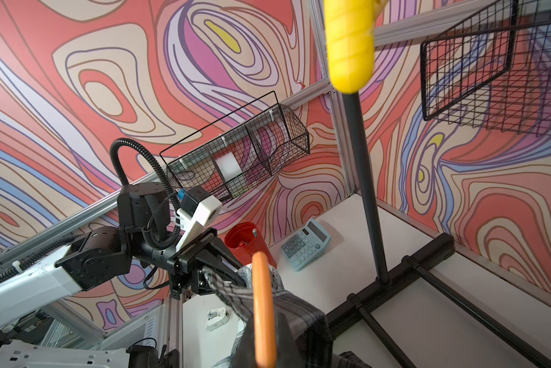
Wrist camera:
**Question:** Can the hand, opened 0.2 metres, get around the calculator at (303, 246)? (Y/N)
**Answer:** Y

